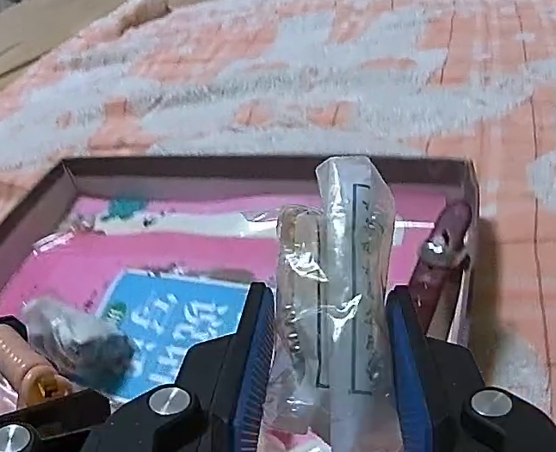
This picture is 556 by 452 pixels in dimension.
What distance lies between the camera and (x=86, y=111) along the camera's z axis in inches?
21.18

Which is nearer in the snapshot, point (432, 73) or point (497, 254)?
point (497, 254)

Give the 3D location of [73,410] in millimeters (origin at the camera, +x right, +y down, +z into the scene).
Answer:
(-71, 64, 165)

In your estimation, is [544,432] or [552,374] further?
[552,374]

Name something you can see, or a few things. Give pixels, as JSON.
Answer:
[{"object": "clear packet", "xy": [339, 320]}]

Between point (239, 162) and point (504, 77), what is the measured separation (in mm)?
241

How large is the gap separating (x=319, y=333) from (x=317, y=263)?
0.055 feet

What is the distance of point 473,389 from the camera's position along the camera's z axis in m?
0.082

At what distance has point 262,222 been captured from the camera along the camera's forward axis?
32.8cm

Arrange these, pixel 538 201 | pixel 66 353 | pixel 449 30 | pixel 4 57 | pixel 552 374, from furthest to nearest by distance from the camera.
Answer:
pixel 4 57 → pixel 449 30 → pixel 538 201 → pixel 66 353 → pixel 552 374

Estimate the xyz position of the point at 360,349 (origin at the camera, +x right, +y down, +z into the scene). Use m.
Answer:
(0.018, 0.028, 0.117)

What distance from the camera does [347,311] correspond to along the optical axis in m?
0.120

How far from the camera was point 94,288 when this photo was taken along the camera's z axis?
31.6 centimetres

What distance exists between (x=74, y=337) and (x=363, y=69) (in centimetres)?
35.0

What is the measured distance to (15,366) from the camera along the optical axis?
185 mm

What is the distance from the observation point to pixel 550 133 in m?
0.330

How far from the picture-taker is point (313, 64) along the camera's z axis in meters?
0.501

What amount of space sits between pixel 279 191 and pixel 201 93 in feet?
0.693
